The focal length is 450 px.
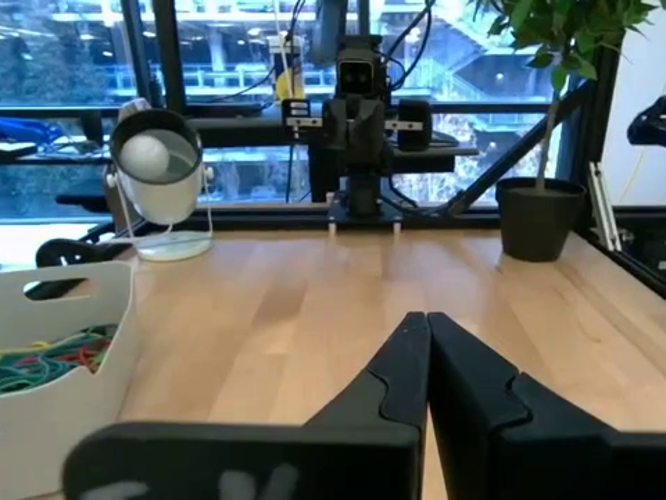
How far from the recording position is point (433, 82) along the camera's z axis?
10.903ft

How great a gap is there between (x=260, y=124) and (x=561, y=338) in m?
0.856

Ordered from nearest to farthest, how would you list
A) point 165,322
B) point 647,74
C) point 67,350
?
point 67,350, point 165,322, point 647,74

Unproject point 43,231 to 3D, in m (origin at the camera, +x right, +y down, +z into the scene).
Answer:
(-2.188, -0.141, 3.590)

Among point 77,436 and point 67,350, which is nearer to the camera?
point 77,436

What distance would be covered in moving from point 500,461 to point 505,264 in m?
0.587

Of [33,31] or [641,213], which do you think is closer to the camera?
[641,213]

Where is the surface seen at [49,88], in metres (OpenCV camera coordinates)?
(-1.760, -1.008, 2.949)

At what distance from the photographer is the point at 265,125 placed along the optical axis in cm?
107.8

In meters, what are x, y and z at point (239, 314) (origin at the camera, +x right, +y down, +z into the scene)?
(-0.101, 0.070, 0.499)

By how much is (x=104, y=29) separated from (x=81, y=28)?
0.133 m

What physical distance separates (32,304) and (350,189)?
0.460 m

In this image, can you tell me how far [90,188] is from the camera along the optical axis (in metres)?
3.244

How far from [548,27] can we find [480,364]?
57.6 cm

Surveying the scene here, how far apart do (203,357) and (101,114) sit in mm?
2454

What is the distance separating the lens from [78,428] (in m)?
0.287

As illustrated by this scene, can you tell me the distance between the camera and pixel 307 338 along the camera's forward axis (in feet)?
1.474

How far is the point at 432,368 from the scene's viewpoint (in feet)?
0.277

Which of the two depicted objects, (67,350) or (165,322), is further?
(165,322)

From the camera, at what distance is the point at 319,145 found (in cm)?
58.4

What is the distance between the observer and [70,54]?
289.6 centimetres

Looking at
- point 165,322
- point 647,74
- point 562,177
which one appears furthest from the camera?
point 647,74

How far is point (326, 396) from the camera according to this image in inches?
14.35
